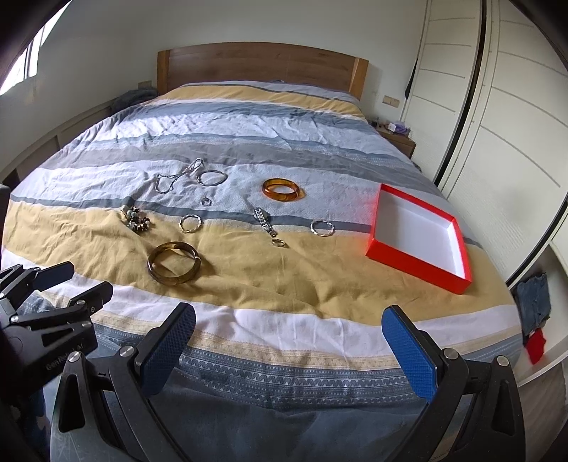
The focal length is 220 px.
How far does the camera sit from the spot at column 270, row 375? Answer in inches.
7.3 in

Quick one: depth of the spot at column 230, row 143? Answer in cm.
59.4 cm

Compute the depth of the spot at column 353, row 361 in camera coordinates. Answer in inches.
8.2 in

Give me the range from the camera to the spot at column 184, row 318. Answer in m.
0.091 m

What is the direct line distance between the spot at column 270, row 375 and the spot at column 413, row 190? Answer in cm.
57.5 cm

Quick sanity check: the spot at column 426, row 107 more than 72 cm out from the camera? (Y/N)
Y

